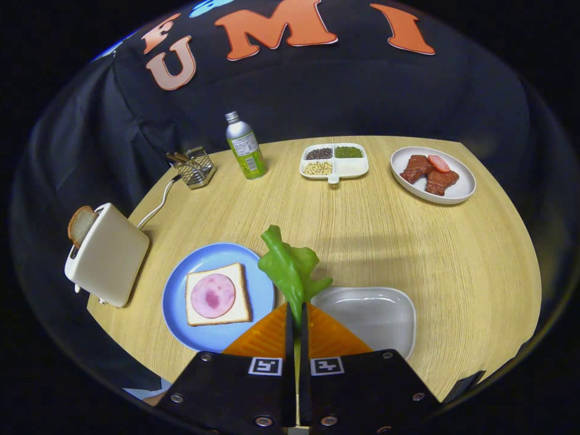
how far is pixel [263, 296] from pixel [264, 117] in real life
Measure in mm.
About 670 mm.
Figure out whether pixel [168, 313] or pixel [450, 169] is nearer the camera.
Pixel [168, 313].
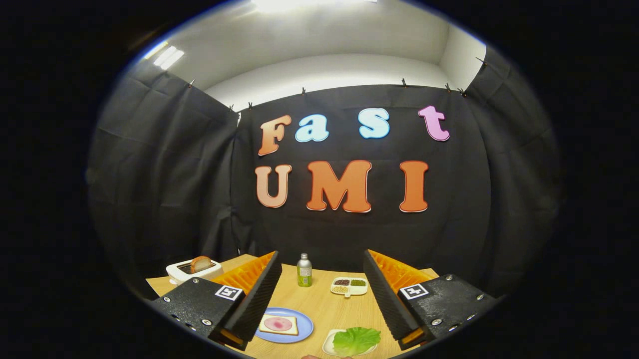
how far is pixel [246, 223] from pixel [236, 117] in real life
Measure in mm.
About 1125 mm.
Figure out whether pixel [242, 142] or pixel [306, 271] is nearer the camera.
Pixel [306, 271].
